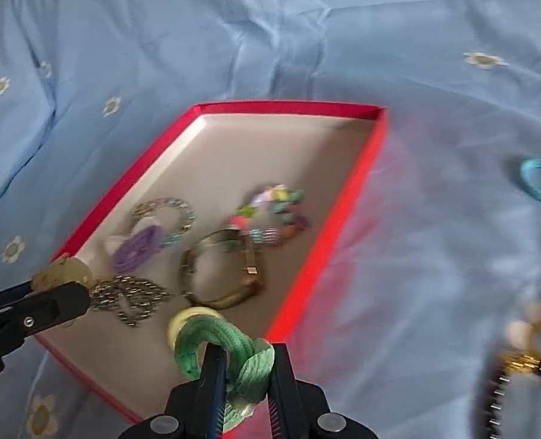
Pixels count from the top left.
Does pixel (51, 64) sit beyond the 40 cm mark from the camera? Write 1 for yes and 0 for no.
1
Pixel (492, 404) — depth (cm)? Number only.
12.8
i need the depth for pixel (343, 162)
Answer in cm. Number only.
28.3
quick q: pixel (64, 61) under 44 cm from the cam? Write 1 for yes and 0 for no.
0
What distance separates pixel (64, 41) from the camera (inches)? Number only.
24.4
